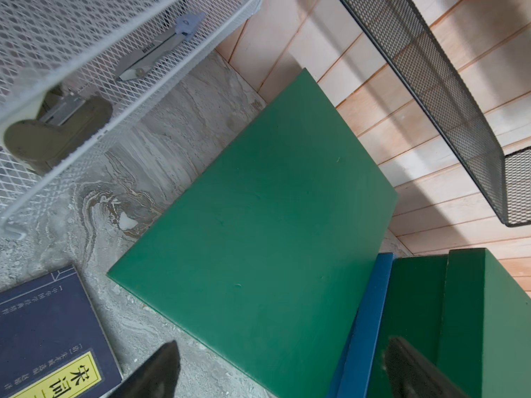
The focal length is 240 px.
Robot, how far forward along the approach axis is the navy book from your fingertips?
~7.8cm
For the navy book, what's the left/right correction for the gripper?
23.8cm left
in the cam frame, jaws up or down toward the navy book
down
